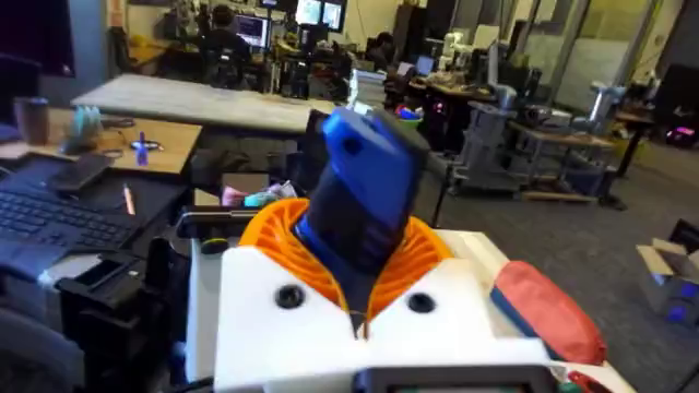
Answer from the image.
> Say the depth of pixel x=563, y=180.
about 454.9cm
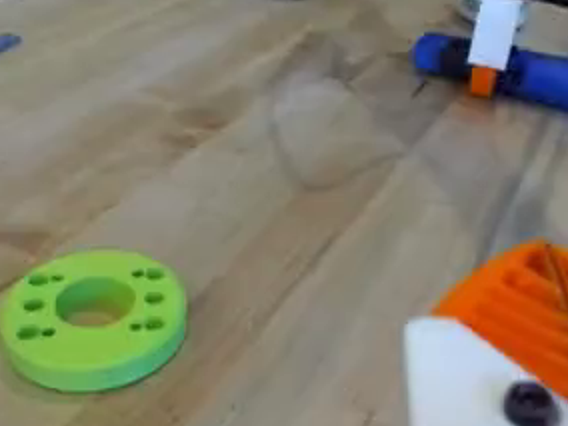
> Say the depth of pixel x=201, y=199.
about 49.6cm
